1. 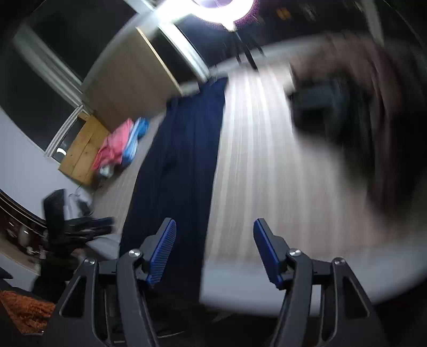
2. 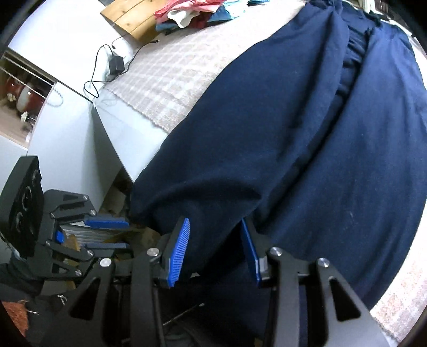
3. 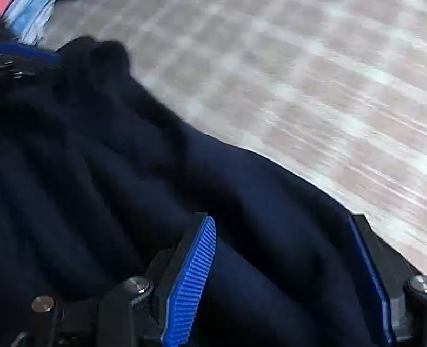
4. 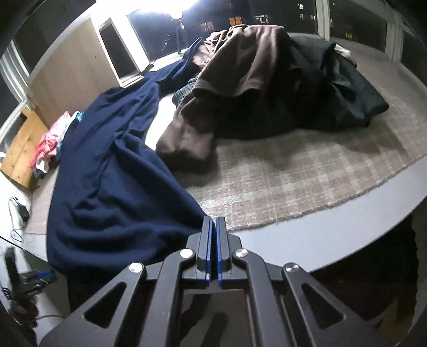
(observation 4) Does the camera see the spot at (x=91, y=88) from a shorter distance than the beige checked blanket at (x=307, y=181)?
no
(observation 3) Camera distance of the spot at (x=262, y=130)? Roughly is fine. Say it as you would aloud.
two hundred eleven millimetres
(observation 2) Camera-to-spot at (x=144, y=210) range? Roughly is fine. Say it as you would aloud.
one hundred forty-one millimetres
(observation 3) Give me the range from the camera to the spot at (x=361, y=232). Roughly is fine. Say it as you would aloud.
ninety-seven millimetres
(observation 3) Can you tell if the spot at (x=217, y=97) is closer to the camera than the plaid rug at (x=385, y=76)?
no
